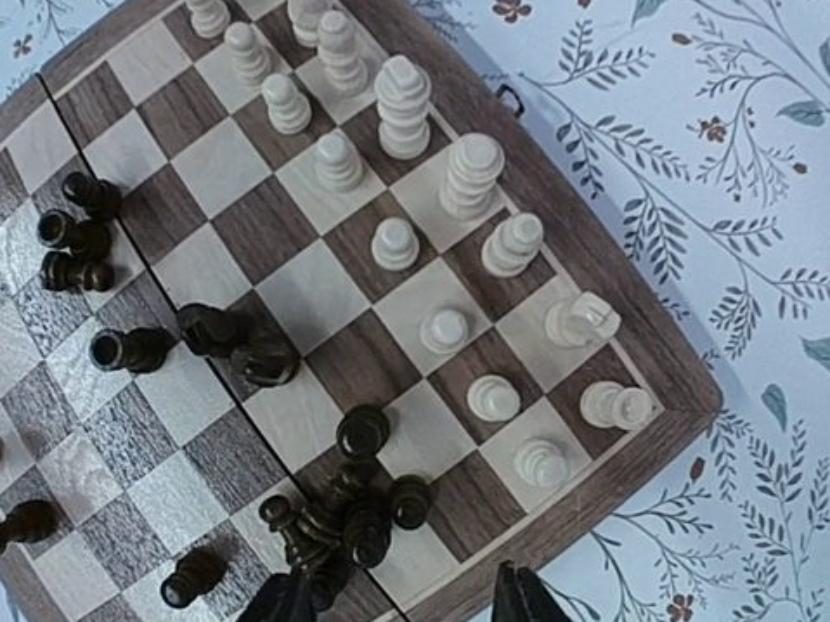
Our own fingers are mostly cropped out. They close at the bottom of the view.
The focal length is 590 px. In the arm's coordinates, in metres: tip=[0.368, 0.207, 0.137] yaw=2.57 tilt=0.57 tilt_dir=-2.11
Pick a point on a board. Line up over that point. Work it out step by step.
Board: pixel (158, 463)
Going straight down, the gripper lands at: (402, 497)
Offset right in the image ≈ -0.089 m
Offset up in the image ≈ 0.005 m
Image right, in the arm's axes = (cos(yaw), sin(yaw)) = (cos(2.57), sin(2.57)) = (-0.841, 0.541)
Image up, in the arm's axes = (-sin(yaw), cos(yaw)) = (-0.541, -0.841)
Move = offset right × image right + offset up × image up = -0.089 × (-0.841, 0.541) + 0.005 × (-0.541, -0.841) = (0.072, -0.052) m
Goal = tip + move = (0.368, 0.207) + (0.072, -0.052) = (0.440, 0.155) m
Length of the move = √(0.072² + (-0.052)²) = 0.089 m
Lined up already (within 0.02 m)? 0.089 ≥ 0.02, so no
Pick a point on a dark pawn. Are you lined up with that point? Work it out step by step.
Dark pawn: pixel (32, 522)
Going straight down, the gripper lands at: (402, 497)
Offset right in the image ≈ -0.142 m
Offset up in the image ≈ -0.021 m
Image right, in the arm's axes = (cos(yaw), sin(yaw)) = (cos(2.57), sin(2.57)) = (-0.841, 0.541)
Image up, in the arm's axes = (-sin(yaw), cos(yaw)) = (-0.541, -0.841)
Move = offset right × image right + offset up × image up = -0.142 × (-0.841, 0.541) + (-0.021) × (-0.541, -0.841) = (0.131, -0.059) m
Goal = tip + move = (0.368, 0.207) + (0.131, -0.059) = (0.499, 0.148) m
Length of the move = √(0.131² + (-0.059)²) = 0.144 m
Lined up (within 0.02 m)? 0.144 ≥ 0.02, so no
